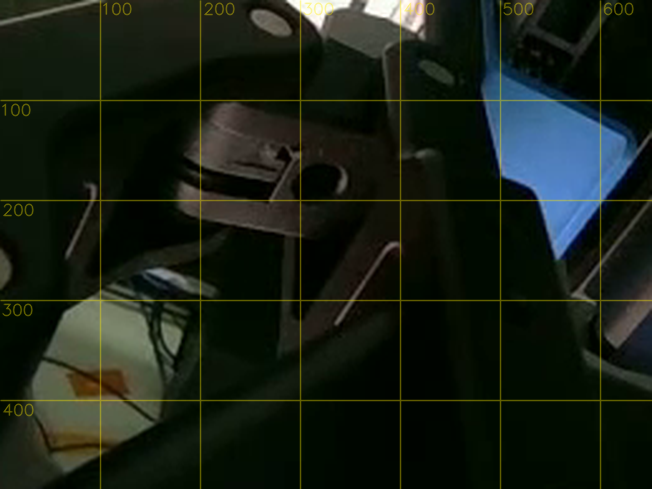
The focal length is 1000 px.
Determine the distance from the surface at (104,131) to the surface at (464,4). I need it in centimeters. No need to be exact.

6 cm.

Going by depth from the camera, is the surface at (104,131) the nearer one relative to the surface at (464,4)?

Yes.

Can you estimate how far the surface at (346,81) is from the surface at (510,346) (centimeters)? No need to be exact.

5 cm.

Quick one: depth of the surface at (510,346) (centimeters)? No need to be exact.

8 cm.

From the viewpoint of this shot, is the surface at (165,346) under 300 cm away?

Yes.

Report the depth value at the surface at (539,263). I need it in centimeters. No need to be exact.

9 cm.

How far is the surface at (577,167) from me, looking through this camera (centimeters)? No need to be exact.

13 cm.

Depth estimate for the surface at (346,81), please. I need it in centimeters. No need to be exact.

12 cm.

